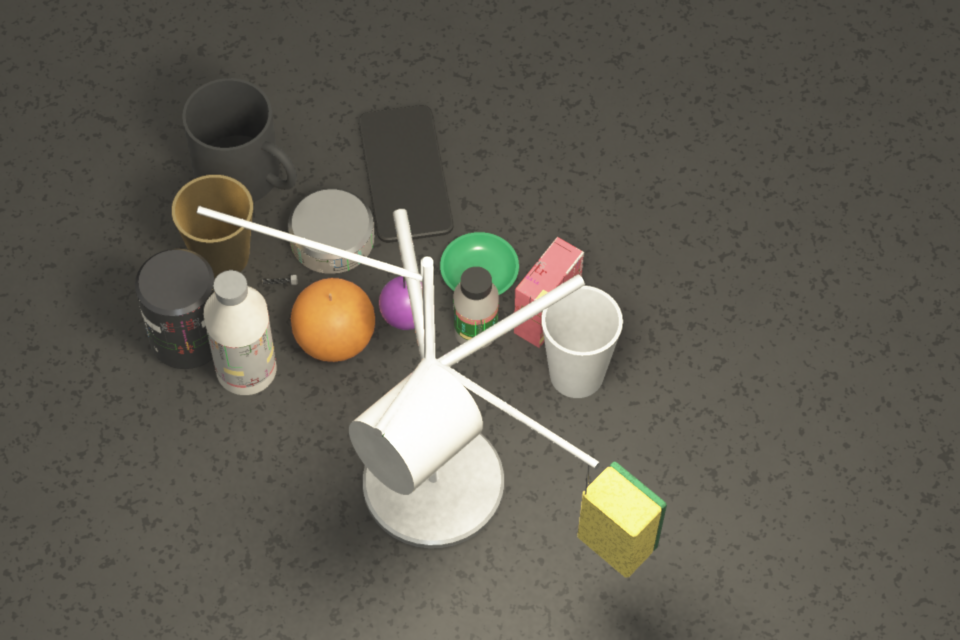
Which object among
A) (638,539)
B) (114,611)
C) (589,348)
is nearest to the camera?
(638,539)

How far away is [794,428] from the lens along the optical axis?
1947 millimetres

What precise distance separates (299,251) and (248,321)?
17.0 cm

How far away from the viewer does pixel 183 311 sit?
1.884 metres

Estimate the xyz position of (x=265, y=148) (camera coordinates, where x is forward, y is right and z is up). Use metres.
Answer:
(2.007, -0.212, 0.170)

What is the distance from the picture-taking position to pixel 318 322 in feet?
6.312

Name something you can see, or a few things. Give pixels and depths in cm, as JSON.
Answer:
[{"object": "bowl", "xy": [480, 255], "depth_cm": 203.9}, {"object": "can", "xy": [176, 306], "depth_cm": 188.4}]

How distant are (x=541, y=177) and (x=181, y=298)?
0.418 metres

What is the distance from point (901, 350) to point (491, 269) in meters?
0.412

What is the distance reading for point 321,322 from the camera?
1923 mm

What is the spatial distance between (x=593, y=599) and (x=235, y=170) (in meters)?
0.557

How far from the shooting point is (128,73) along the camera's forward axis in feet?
7.077

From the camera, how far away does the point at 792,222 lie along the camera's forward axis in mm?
2067

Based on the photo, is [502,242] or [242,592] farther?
[502,242]

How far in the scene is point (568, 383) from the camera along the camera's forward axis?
6.343 feet

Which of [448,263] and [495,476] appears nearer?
[495,476]

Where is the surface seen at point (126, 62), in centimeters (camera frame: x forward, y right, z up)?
(216.4, -37.7, 27.5)

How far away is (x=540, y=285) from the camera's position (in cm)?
192.8
